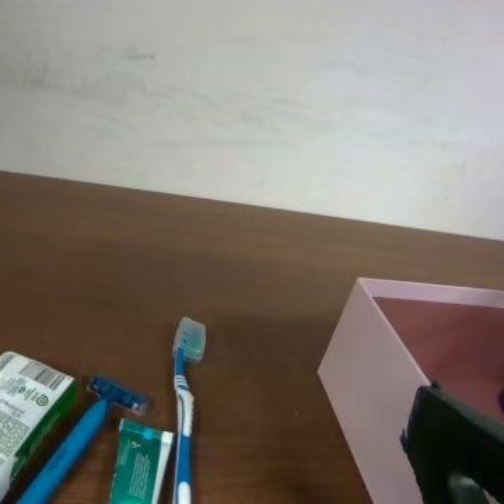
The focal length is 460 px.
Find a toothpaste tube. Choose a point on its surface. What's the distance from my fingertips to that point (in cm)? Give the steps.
Where the fingertips would meet: pixel (188, 413), depth ≈ 9.5 cm
Toothpaste tube: pixel (143, 452), depth ≈ 26.5 cm
Ahead = object depth − fingertip depth = 26.5 − 9.5 = 17.0 cm
Right of the fingertips ≈ -2.8 cm
Down from the fingertips ≈ 8.3 cm
Total distance = √(ahead² + right² + down²) = √(17.0² + (-2.8)² + 8.3²) = 19.1 cm
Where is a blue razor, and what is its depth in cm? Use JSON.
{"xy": [115, 394], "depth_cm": 30.0}
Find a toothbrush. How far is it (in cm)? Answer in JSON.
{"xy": [189, 338], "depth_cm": 35.6}
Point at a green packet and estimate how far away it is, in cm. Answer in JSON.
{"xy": [25, 392], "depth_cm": 26.2}
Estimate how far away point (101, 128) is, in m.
0.58
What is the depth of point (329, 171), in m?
0.62
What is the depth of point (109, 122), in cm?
58.0
